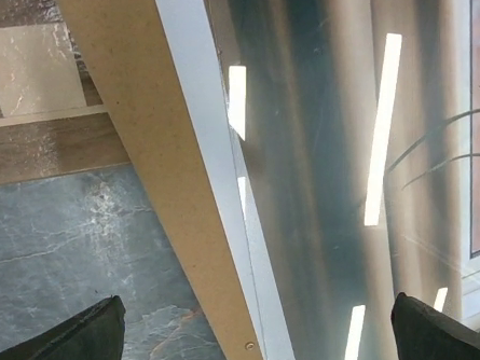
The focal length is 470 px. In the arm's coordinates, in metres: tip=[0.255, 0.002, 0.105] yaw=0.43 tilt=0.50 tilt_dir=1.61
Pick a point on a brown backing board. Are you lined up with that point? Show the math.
Brown backing board: at (156, 169)
Going straight down, the gripper lands at: (228, 226)
Offset right in the picture ≈ -0.030 m
Offset up in the picture ≈ 0.027 m
Picture right, in the arm's axes = (cos(yaw), sin(yaw)) = (cos(0.43), sin(0.43)) = (0.909, 0.417)
Picture up, in the arm's axes = (-sin(yaw), cos(yaw)) = (-0.417, 0.909)
Move = offset right · picture right + offset up · picture up = -0.030 · (0.909, 0.417) + 0.027 · (-0.417, 0.909) = (-0.039, 0.012) m
Target = tip + move = (0.255, 0.002) + (-0.039, 0.012) = (0.216, 0.014) m
Distance to move = √((-0.039)² + 0.012²) = 0.041 m
Lined up (within 0.02 m)? 0.041 ≥ 0.02, so no
